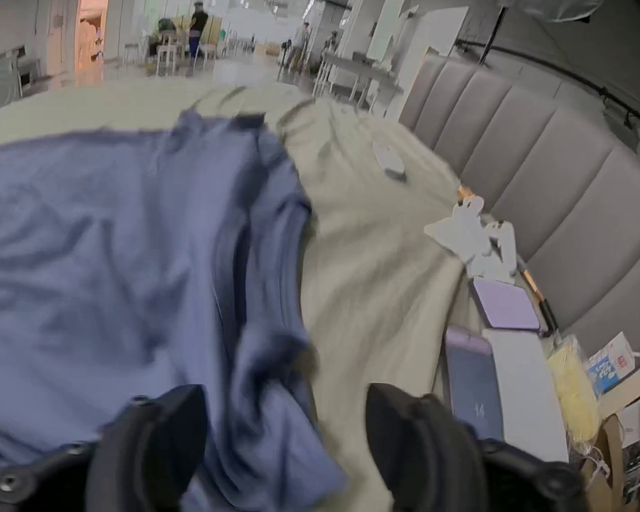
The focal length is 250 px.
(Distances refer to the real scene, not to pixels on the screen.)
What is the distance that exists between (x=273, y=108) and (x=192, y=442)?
678mm

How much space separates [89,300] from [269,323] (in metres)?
0.145

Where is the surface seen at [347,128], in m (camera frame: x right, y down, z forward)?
(0.080, -0.338, 0.623)

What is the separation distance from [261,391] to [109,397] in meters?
0.109

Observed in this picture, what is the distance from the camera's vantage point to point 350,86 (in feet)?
14.520

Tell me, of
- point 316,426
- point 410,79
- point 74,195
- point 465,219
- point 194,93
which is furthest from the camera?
point 410,79

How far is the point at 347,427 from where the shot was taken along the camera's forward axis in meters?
0.147

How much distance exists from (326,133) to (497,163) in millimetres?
425

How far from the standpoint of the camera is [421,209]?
1.350ft

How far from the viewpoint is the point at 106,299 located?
0.143m

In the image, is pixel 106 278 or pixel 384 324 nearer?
pixel 106 278

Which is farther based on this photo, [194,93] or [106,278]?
[194,93]

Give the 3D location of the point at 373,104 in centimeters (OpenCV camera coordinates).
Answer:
(86.3, -229.0, 340.1)

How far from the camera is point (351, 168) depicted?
0.426 meters

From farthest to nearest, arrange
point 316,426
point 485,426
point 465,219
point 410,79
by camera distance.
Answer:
1. point 410,79
2. point 465,219
3. point 485,426
4. point 316,426

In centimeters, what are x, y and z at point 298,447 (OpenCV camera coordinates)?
(-0.9, 10.9, 11.8)

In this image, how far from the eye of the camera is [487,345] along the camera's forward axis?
9.38 inches

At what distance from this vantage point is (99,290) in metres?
0.145

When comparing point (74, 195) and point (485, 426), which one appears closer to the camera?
point (485, 426)

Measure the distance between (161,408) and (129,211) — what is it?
225 millimetres

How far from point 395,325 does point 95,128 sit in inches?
23.08

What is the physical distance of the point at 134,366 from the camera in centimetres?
12.9

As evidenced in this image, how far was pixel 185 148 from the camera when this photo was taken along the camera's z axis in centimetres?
31.1
